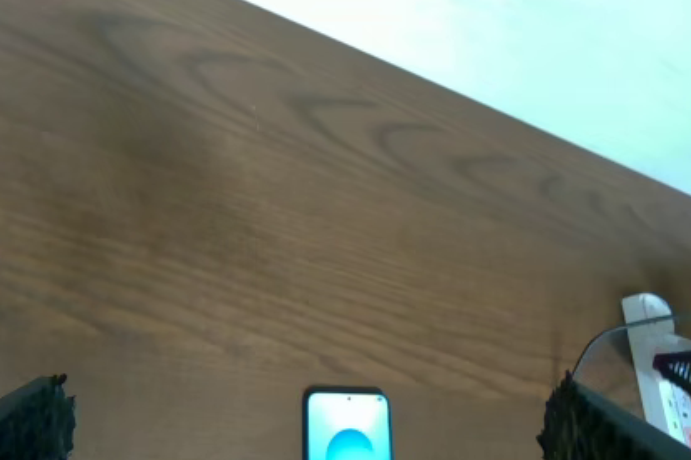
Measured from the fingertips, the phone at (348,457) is 14 in away.
